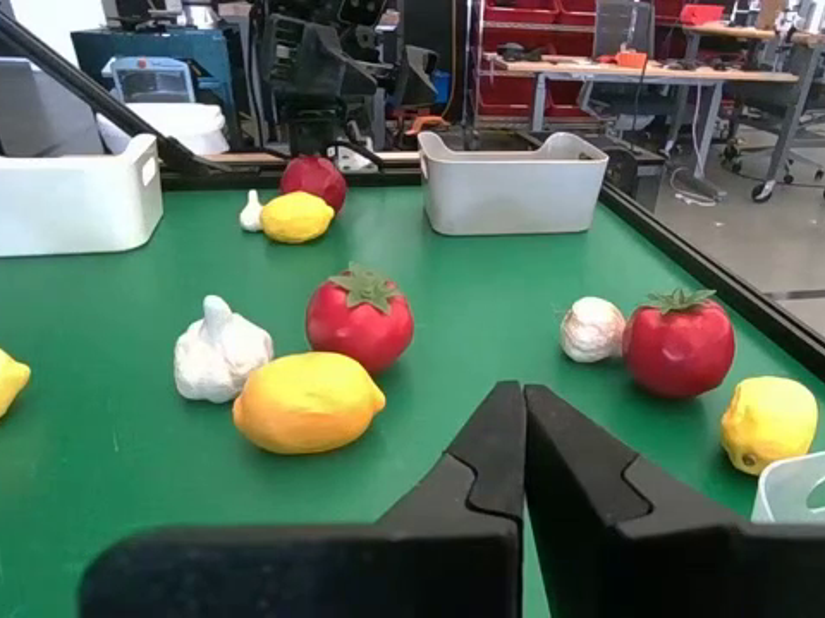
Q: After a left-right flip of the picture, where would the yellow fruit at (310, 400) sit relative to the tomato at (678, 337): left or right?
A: right
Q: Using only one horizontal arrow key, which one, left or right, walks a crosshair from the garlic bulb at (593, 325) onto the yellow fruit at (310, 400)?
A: left
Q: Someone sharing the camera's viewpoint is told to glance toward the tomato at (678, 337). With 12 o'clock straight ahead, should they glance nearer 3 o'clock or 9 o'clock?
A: 3 o'clock
